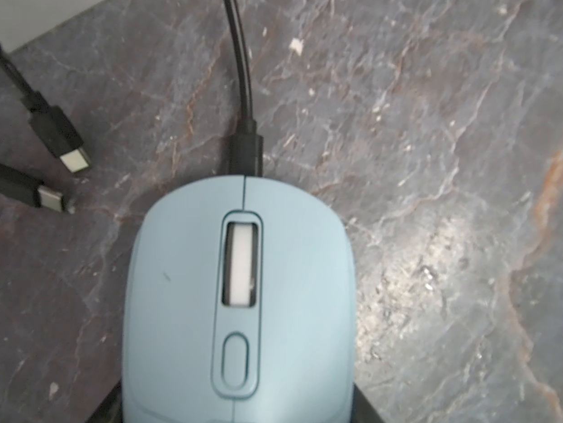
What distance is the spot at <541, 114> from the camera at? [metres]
~0.106 metres.

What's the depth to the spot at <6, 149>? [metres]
~0.087 metres.

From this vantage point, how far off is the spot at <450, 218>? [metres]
~0.103 metres.

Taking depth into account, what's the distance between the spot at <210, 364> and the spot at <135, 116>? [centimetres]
~7.3 centimetres.

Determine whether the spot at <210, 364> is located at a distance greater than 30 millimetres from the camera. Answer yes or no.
Yes.

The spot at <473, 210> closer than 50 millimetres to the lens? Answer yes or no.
No.

